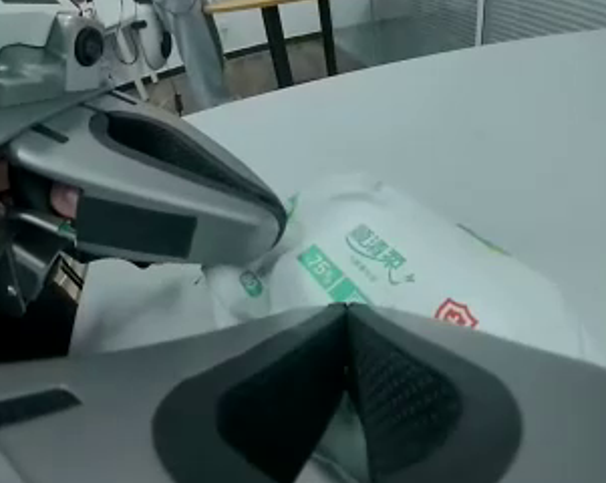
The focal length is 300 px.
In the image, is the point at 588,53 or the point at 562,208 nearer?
the point at 562,208

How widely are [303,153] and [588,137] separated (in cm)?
28.3

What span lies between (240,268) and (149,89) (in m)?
3.43

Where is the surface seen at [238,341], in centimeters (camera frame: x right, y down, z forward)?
(-1.8, 2.8, 8.7)

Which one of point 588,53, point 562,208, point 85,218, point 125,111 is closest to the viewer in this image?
point 85,218

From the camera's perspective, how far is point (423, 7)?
3.579ft

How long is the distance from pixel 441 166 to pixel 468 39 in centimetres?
115.3

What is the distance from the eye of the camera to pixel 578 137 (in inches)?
8.12

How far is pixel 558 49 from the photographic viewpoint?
0.33 metres

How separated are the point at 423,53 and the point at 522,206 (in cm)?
151.2

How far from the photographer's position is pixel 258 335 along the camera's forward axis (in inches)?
3.68

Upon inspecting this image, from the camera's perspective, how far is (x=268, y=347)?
0.279 feet

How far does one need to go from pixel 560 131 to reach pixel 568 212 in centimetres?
11.4

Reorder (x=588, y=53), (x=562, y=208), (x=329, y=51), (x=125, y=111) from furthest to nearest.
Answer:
(x=329, y=51), (x=588, y=53), (x=562, y=208), (x=125, y=111)

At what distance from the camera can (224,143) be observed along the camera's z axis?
314 mm

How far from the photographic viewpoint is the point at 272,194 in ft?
0.44

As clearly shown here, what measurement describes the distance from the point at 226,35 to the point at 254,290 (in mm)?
3502

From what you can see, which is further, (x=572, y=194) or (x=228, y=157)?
(x=572, y=194)

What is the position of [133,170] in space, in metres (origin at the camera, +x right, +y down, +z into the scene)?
(-0.059, -0.022, 0.099)

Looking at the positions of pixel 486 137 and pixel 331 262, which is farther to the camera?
pixel 486 137

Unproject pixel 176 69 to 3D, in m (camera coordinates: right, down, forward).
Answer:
(-1.463, -1.796, 2.906)

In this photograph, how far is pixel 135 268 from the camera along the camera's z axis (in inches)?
9.06

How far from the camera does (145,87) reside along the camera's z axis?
2.86 metres
